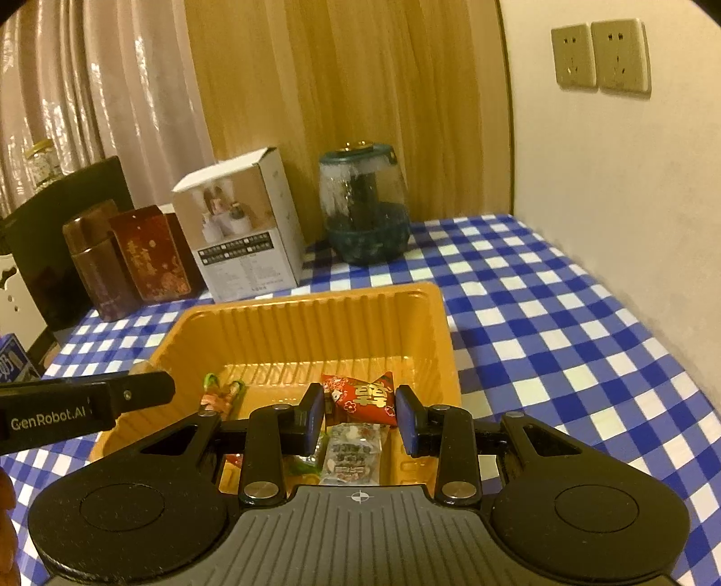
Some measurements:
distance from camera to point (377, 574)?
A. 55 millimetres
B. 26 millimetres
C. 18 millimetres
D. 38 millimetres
D. 38 millimetres

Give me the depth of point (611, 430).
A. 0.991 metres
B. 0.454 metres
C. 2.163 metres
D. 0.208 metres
D. 0.208 metres

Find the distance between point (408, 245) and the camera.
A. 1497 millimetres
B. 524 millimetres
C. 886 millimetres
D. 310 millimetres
B. 524 millimetres

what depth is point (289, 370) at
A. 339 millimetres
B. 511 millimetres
A. 339 millimetres

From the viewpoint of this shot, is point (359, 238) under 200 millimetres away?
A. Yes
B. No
B. No

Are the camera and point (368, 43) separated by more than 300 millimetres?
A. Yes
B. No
A. Yes

